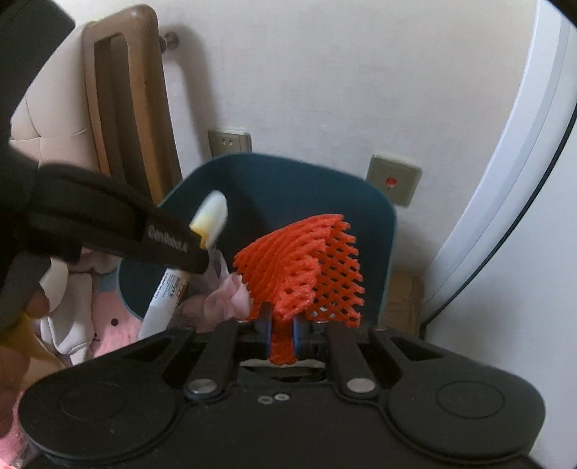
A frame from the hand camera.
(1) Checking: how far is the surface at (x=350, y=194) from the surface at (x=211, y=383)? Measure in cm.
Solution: 24.6 cm.
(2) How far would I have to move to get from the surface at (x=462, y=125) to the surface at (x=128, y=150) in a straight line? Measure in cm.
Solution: 55.7 cm.
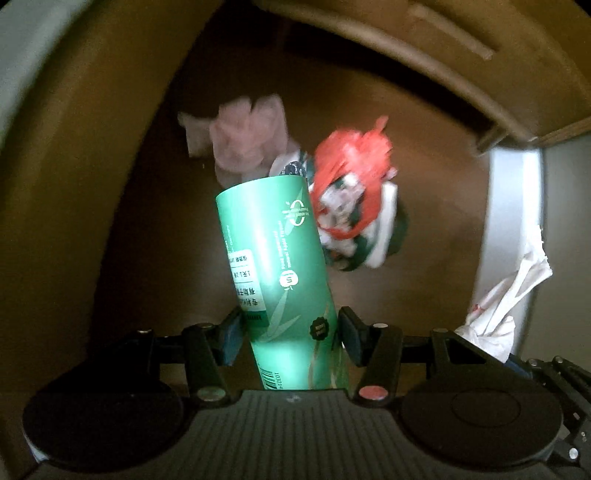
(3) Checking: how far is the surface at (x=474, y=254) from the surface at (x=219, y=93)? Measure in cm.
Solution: 48.4 cm.
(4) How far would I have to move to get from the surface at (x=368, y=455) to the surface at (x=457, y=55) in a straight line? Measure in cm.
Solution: 37.0 cm.
